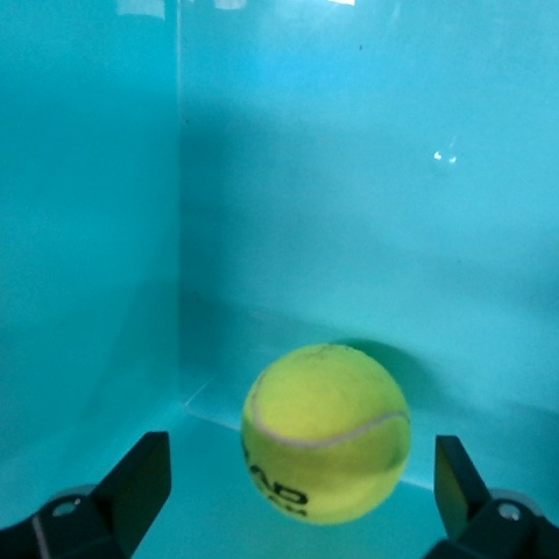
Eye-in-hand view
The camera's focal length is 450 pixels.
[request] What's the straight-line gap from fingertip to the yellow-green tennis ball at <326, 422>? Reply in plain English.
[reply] The Euclidean distance from the gripper fingertips to the yellow-green tennis ball at <326, 422> is 1.6cm.
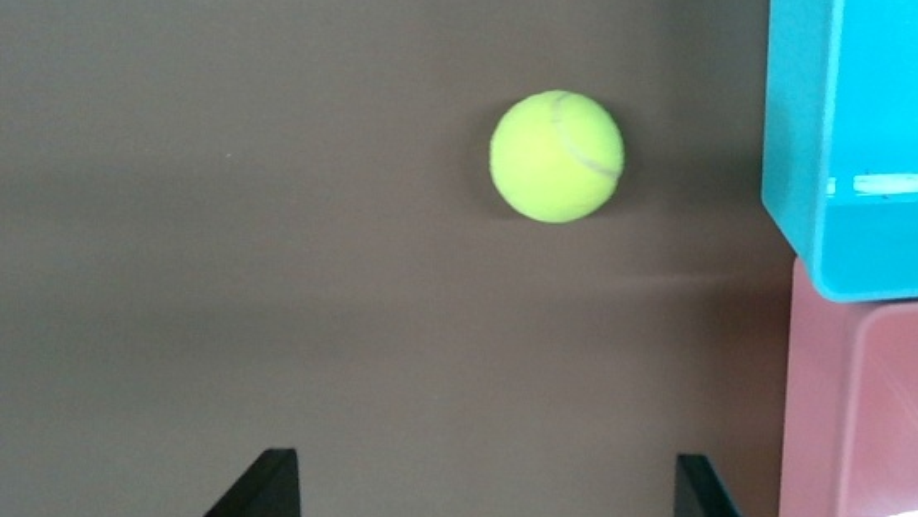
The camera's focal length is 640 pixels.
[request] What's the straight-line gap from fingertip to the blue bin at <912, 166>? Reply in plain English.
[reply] The Euclidean distance from the gripper fingertips to the blue bin at <912, 166> is 32.1cm.
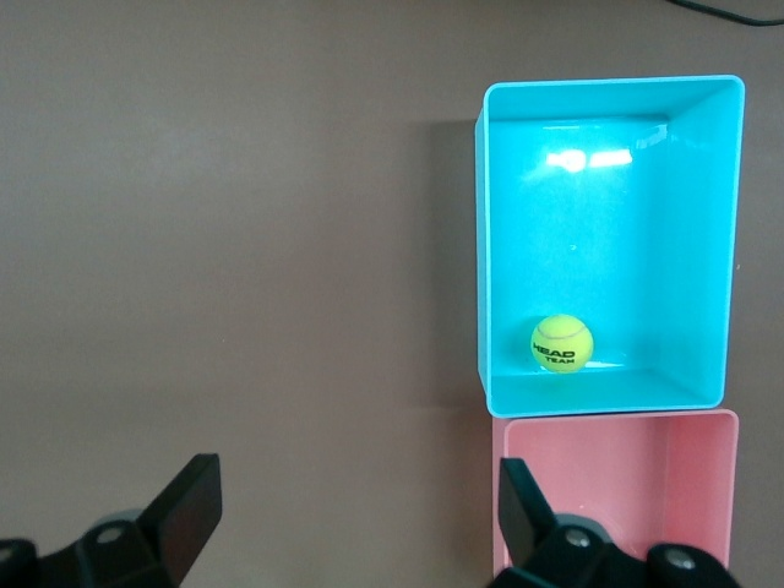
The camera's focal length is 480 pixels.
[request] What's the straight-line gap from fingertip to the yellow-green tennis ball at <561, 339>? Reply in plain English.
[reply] The Euclidean distance from the gripper fingertips to the yellow-green tennis ball at <561, 339> is 39.7cm.
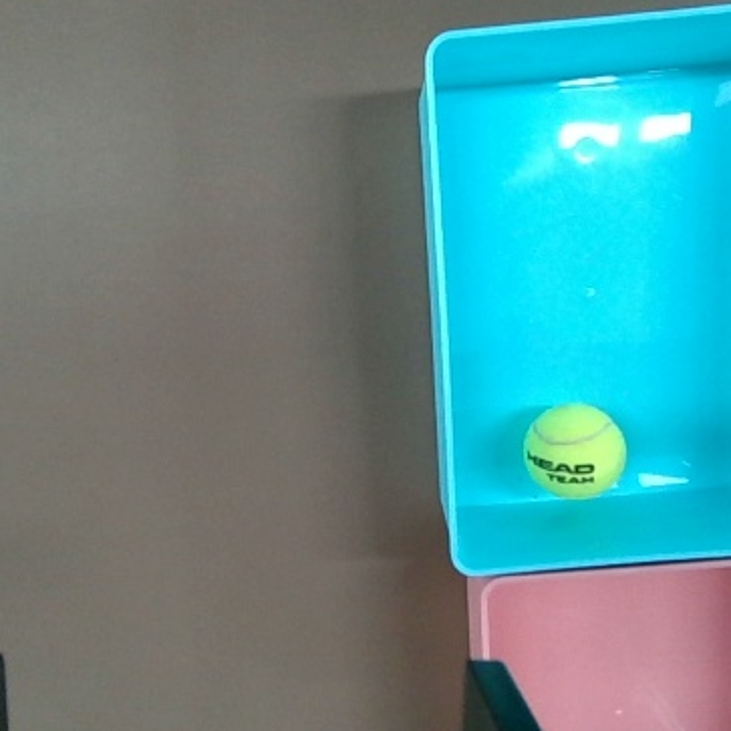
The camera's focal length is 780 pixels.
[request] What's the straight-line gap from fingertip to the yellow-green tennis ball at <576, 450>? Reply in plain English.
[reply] The Euclidean distance from the gripper fingertips to the yellow-green tennis ball at <576, 450> is 40.3cm.
